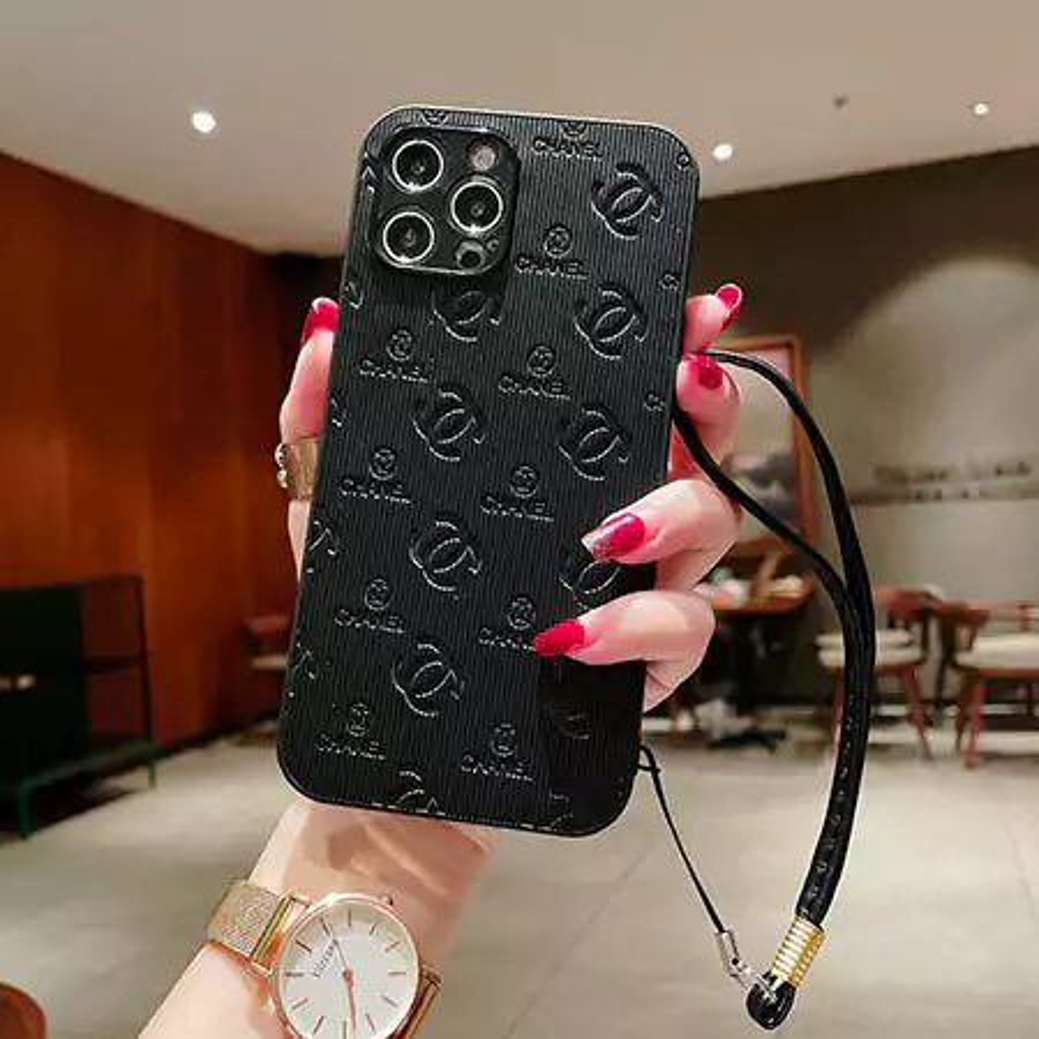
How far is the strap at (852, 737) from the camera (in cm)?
25.0
